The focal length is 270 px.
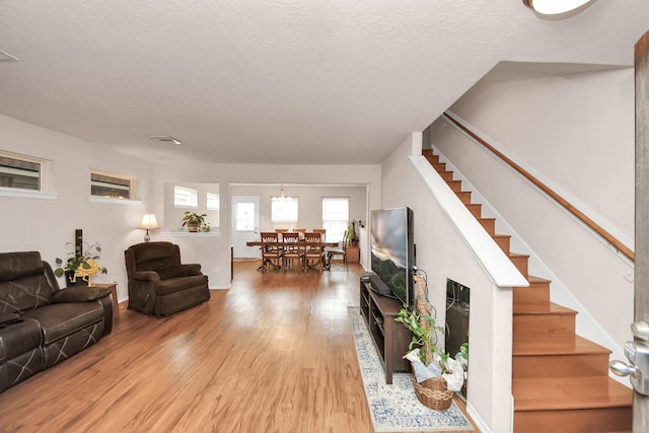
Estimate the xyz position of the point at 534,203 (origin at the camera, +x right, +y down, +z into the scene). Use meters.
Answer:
(1.87, -0.12, 2.38)

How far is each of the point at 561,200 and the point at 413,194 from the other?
119 centimetres

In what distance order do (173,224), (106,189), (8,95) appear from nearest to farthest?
(8,95) < (106,189) < (173,224)

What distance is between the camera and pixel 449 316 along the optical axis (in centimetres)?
205

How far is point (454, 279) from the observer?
6.44ft

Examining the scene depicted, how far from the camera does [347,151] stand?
13.1ft

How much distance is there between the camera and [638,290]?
728 mm

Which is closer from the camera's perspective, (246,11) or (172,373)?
(246,11)

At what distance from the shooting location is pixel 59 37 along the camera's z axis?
1.44m

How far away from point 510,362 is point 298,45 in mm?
2159

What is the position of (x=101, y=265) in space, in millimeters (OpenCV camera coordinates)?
(-3196, 699, 3844)

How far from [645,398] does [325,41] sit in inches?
70.9

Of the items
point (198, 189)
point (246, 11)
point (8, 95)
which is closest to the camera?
point (246, 11)

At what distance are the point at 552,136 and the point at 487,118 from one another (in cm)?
92

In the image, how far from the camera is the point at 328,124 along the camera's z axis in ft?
9.25

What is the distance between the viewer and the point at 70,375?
2232mm

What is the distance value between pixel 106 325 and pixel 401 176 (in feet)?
12.5

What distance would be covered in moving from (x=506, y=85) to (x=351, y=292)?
3.72 metres

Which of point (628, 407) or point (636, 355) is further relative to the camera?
point (628, 407)

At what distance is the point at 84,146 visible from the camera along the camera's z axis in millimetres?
3602

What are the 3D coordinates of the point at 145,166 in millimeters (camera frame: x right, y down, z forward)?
(-3165, -879, 4734)

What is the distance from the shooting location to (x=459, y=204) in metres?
2.10
